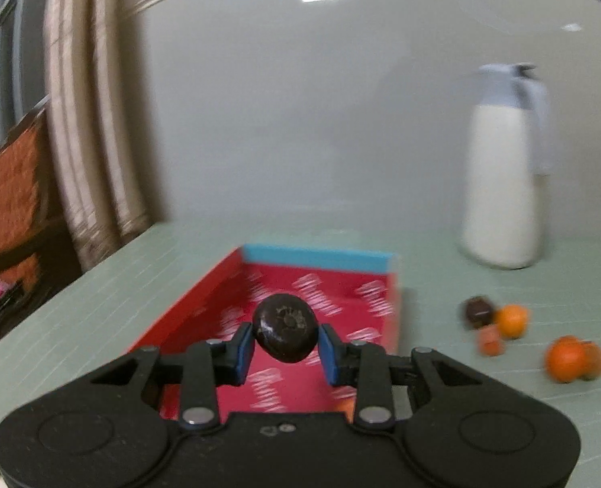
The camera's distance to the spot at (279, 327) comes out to 4.9 inches.
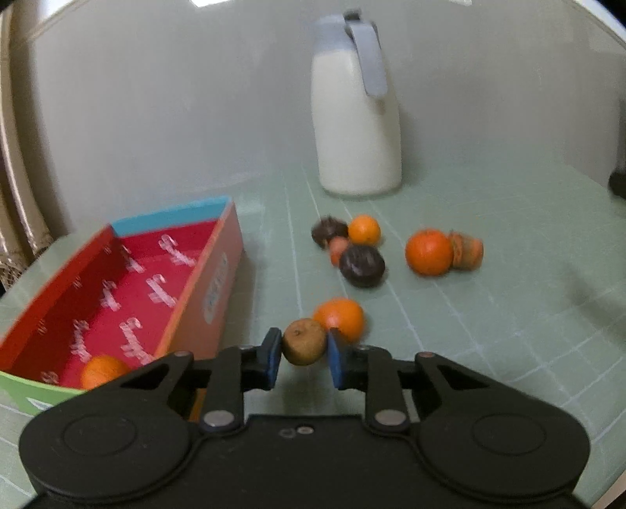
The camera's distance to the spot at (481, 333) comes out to 6.6 inches.
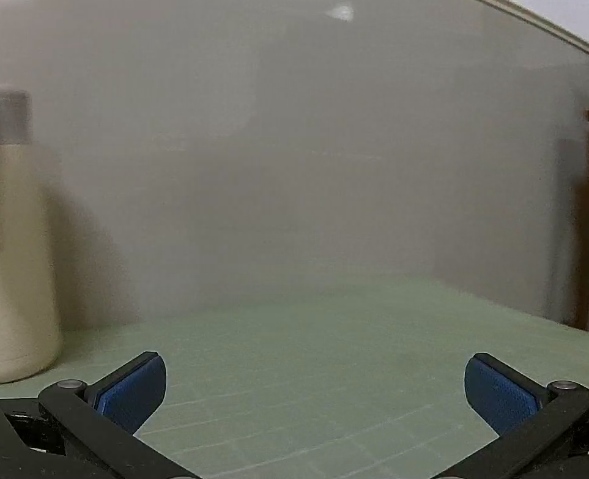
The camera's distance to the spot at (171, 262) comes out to 21.6 inches.
